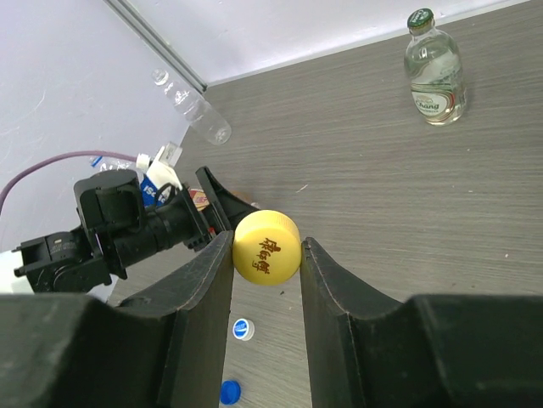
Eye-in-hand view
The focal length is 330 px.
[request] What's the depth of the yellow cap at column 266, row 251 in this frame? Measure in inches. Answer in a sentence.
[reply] The camera sees the yellow cap at column 266, row 251 at a depth of 5 in.
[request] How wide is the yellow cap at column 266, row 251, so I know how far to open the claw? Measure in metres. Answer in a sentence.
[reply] The yellow cap at column 266, row 251 has a width of 0.03 m.
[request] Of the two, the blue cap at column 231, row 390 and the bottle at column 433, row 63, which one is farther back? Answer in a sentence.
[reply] Of the two, the blue cap at column 231, row 390 and the bottle at column 433, row 63, the farther is the blue cap.
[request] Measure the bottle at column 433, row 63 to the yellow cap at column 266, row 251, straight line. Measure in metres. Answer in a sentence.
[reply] As the crow flies, the bottle at column 433, row 63 to the yellow cap at column 266, row 251 is 0.38 m.
